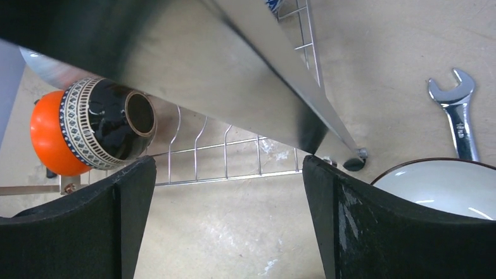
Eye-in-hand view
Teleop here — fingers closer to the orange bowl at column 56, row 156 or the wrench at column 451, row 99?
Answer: the wrench
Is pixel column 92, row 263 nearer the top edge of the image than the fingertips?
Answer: no
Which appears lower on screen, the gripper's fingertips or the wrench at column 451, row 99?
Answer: the gripper's fingertips
